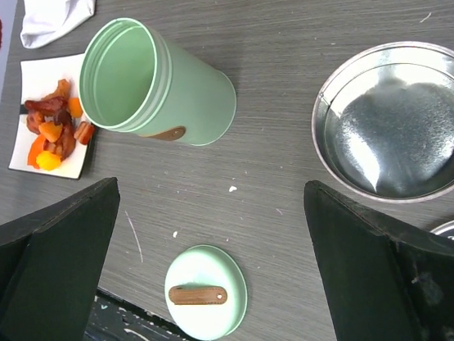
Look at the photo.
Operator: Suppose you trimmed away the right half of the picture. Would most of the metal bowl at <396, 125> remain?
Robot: no
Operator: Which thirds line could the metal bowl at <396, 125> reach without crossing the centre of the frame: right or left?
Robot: right
